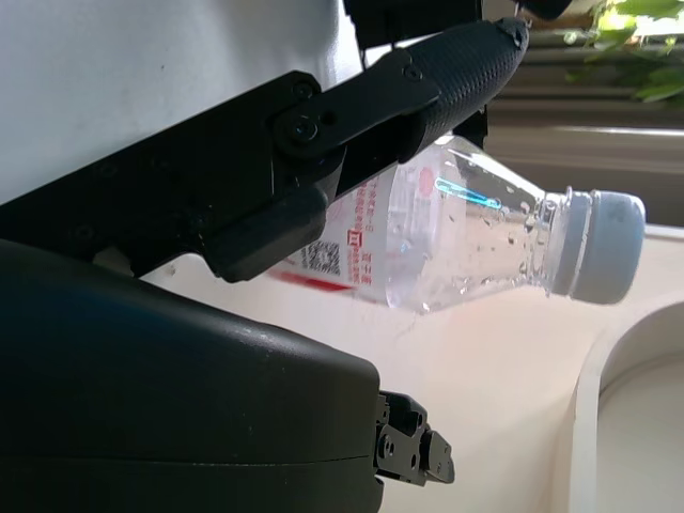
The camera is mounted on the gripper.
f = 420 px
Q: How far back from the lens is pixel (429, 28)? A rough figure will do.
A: 26 cm
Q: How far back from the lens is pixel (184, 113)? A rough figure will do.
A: 17 cm
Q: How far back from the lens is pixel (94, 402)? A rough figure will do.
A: 5 cm
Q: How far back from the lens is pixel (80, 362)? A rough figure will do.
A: 5 cm
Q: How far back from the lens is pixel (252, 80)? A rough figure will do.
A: 21 cm
